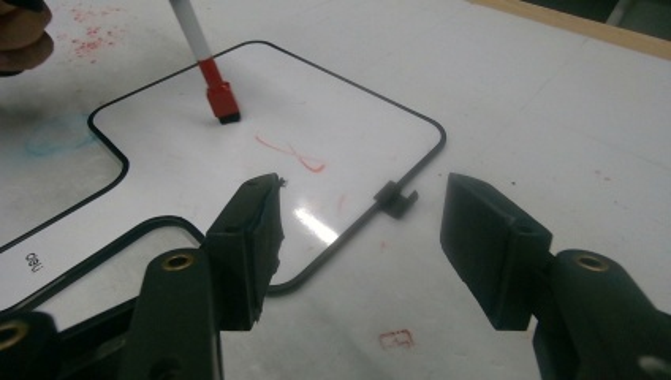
Measured from the camera, the small clip near (396, 197) is 19.0cm away.
The small clip near (396, 197) lies at a distance from the point at (250, 276) of about 12.5cm.
The distance separating the point at (549, 182) and the point at (165, 136) is roughly 24.0cm.
The 3D distance between the point at (235, 306) and the point at (309, 214) comes to 10.6cm.
Depth-wise, of the point at (309, 214) and the point at (250, 276), the nearer is the point at (250, 276).
The point at (624, 258) has a depth from the camera of 16.7cm.
